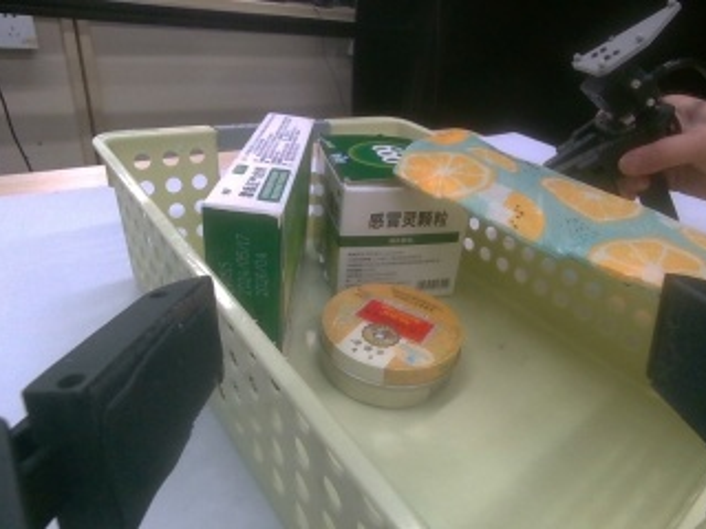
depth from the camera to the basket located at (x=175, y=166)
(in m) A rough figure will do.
0.28 metres.

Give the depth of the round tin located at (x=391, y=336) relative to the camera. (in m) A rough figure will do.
0.23 metres.

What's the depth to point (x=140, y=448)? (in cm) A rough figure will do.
7 centimetres.

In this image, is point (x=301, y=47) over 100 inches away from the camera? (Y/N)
N.

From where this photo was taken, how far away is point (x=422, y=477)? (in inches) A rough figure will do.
8 inches.

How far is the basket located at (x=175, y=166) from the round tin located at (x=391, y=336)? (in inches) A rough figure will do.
6 inches.

